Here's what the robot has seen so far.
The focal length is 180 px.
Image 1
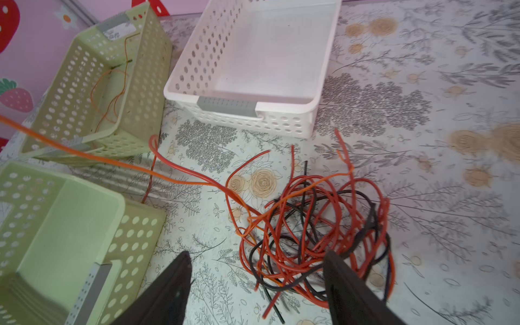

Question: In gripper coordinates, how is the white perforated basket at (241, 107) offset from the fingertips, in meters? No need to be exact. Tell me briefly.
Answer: The move is 0.01 metres left, 0.04 metres up and 0.15 metres forward.

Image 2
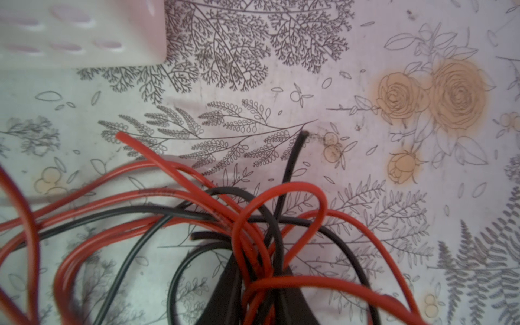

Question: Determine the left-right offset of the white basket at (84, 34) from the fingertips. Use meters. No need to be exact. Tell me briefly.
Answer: Close to 0.06 metres left.

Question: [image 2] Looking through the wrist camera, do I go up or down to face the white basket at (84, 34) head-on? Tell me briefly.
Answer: Up, in the image.

